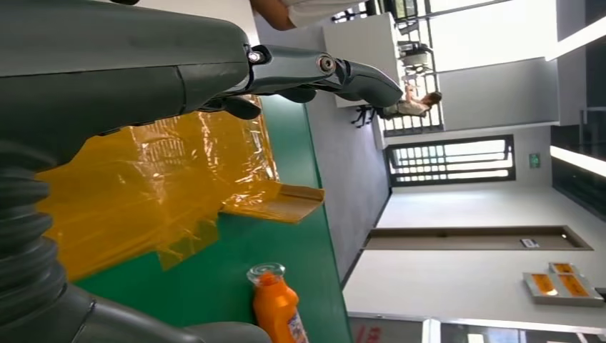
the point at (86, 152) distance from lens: 11.1 inches
